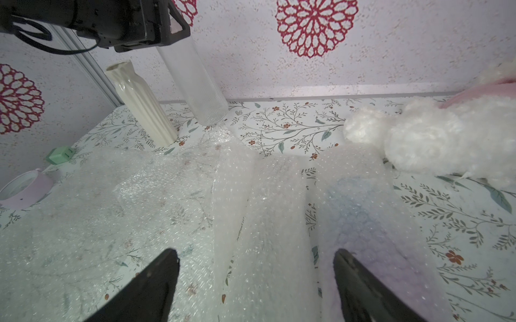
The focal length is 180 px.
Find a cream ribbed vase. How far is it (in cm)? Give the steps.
Position in the image: (139, 102)
Endpoints: (130, 111), (154, 96)
Span in pixels = sqrt((154 - 130)**2 + (111 - 96)**2) = 28 px
Actual span ~ 5.8 cm
Depth = focal length * actual span / span in pixels = 180 * 5.8 / 28 = 37.3 cm
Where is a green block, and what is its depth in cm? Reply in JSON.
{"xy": [60, 154], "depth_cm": 48.8}
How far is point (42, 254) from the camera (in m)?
0.324
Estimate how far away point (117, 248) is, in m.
0.304
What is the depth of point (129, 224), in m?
0.330
